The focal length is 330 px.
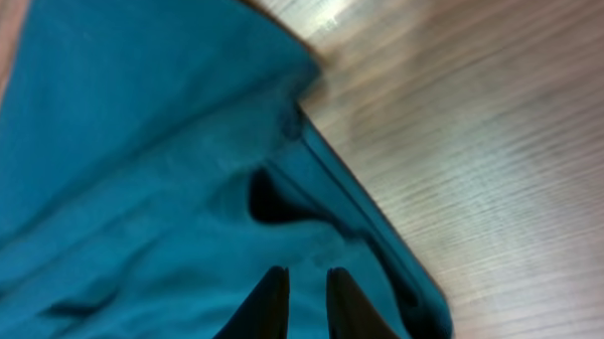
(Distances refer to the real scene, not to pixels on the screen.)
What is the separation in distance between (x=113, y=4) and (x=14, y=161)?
0.139 m

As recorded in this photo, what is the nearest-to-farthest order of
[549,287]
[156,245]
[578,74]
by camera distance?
1. [578,74]
2. [549,287]
3. [156,245]

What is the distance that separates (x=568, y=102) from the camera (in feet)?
0.382

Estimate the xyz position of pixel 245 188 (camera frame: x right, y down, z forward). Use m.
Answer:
(-0.030, 0.010, 0.173)

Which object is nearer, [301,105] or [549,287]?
[301,105]

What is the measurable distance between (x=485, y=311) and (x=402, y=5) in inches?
6.60

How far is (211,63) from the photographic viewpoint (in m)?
0.141

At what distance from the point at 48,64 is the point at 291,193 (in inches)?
5.37

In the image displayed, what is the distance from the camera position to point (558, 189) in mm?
135

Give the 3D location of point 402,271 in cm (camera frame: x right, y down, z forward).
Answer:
(5.5, 5.6, 17.9)

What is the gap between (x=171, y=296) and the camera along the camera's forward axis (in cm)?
23.7

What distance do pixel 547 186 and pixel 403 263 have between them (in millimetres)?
77

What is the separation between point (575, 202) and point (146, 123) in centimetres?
20.0

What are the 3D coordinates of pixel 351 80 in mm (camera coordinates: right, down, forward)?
(20, -36, 131)

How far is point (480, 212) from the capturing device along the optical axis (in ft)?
0.489

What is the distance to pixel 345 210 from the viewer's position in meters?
0.166

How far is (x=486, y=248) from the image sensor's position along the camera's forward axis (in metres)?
0.159

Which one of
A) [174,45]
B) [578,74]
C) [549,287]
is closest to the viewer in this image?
[578,74]

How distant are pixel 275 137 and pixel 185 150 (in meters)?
0.050

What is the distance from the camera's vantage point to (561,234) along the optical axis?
14.5 centimetres

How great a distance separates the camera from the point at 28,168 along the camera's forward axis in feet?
0.679

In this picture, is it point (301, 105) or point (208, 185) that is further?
point (208, 185)

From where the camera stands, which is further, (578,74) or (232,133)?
(232,133)
